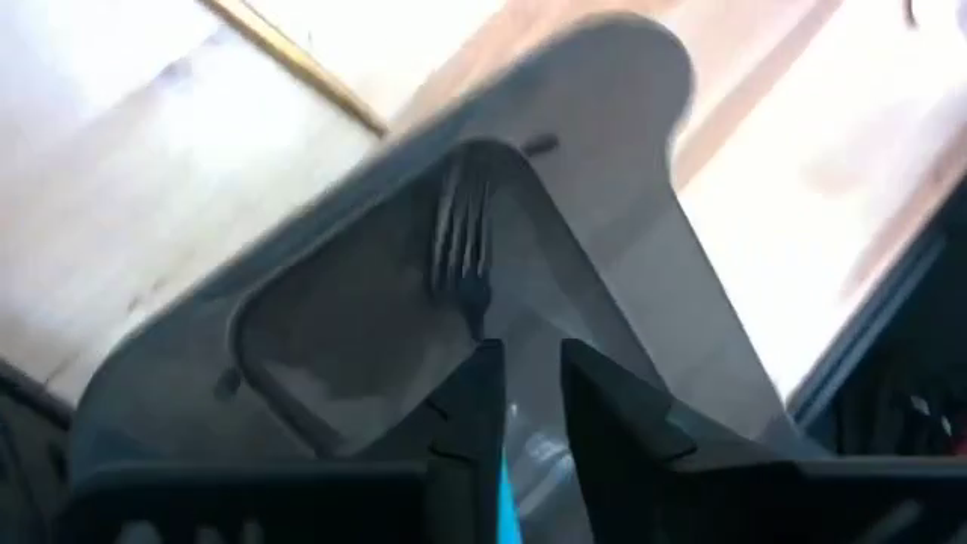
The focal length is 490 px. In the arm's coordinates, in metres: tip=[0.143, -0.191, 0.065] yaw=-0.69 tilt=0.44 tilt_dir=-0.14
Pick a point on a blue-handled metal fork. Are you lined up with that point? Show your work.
Blue-handled metal fork: pixel (464, 248)
Spot straight below the gripper: (440, 306)
Offset right in the picture: about 0.009 m
Offset up in the picture: about 0.020 m
Picture right, in the arm's axes = (cos(yaw), sin(yaw)) = (cos(-0.69), sin(-0.69)) = (0.771, -0.637)
Picture up, in the arm's axes = (-sin(yaw), cos(yaw)) = (0.637, 0.771)
Move = offset right * picture right + offset up * picture up = 0.009 * (0.771, -0.637) + 0.020 * (0.637, 0.771) = (0.020, 0.010) m
Goal = tip + move = (0.143, -0.191) + (0.020, 0.010) = (0.163, -0.181) m
Distance to move = sqrt(0.020^2 + 0.010^2) = 0.022 m
Lined up (within 0.02 m)? 0.022 >= 0.02, so no
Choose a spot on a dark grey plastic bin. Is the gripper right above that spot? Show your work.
Dark grey plastic bin: pixel (606, 180)
Spot straight below the gripper: (440, 306)
Offset right in the picture: about 0.068 m
Offset up in the picture: about 0.046 m
Picture right, in the arm's axes = (cos(yaw), sin(yaw)) = (cos(-0.69), sin(-0.69)) = (0.771, -0.637)
Picture up, in the arm's axes = (-sin(yaw), cos(yaw)) = (0.637, 0.771)
Move = offset right * picture right + offset up * picture up = 0.068 * (0.771, -0.637) + 0.046 * (0.637, 0.771) = (0.082, -0.008) m
Goal = tip + move = (0.143, -0.191) + (0.082, -0.008) = (0.225, -0.199) m
Distance to move = sqrt(0.082^2 + (-0.008)^2) = 0.082 m
Lined up (within 0.02 m)? 0.082 >= 0.02, so no
